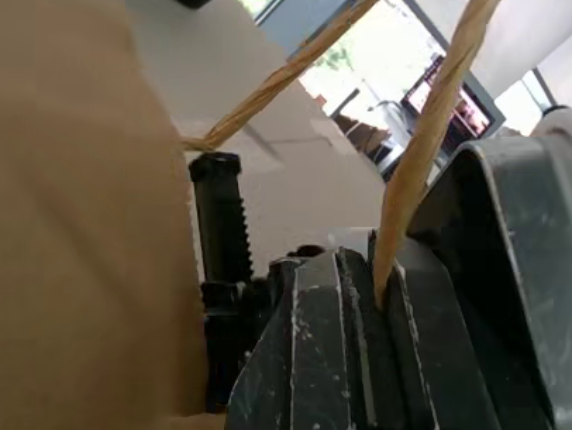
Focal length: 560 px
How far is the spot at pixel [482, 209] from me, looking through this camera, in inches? approximately 2.8 in
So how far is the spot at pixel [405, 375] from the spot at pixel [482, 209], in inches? approximately 0.9 in
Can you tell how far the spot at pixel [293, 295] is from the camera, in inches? approximately 2.8 in
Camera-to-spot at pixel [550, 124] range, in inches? approximately 2.9 in
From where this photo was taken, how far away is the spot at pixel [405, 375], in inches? approximately 2.5 in
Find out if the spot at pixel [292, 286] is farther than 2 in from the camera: yep
